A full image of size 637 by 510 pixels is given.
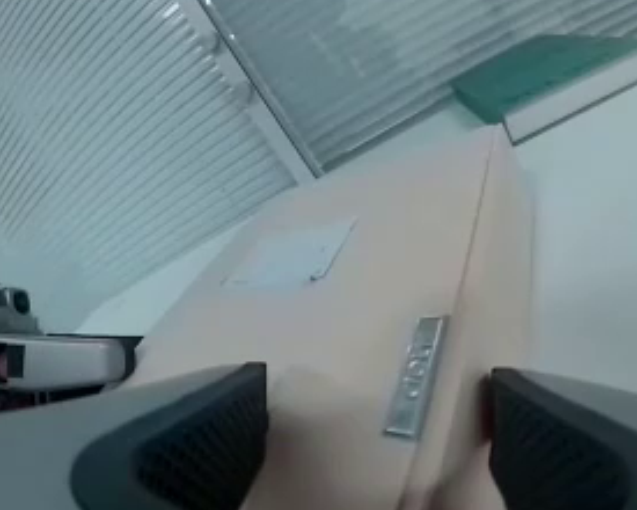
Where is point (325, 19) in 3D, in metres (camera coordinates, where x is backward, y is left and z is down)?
(-0.460, -0.002, -0.357)

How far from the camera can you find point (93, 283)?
86.4cm

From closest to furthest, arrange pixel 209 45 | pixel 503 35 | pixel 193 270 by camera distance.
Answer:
pixel 503 35 → pixel 209 45 → pixel 193 270

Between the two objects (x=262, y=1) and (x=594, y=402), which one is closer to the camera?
(x=594, y=402)

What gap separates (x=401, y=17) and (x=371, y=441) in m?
0.545

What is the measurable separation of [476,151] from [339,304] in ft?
0.280

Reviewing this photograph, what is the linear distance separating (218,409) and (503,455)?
75 millimetres

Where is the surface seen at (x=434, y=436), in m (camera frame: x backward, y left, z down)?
(-0.084, -0.028, 0.047)

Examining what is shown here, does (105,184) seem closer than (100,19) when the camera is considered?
No

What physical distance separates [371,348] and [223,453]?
51mm

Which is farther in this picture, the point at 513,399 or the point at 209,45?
the point at 209,45

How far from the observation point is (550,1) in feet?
1.221

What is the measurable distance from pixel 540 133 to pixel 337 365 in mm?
284

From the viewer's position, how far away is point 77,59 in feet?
1.824

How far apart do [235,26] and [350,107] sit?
23.5 centimetres

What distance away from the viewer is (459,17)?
41.9cm

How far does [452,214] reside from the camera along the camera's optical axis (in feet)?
0.390

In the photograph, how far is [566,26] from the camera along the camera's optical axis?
1.264ft

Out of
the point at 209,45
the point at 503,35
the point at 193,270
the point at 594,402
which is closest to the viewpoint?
the point at 594,402

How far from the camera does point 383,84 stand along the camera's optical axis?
498mm

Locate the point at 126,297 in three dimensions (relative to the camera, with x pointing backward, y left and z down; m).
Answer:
(-0.774, 0.436, 0.107)

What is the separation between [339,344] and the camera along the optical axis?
116 mm

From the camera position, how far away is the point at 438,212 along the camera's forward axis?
0.407 ft
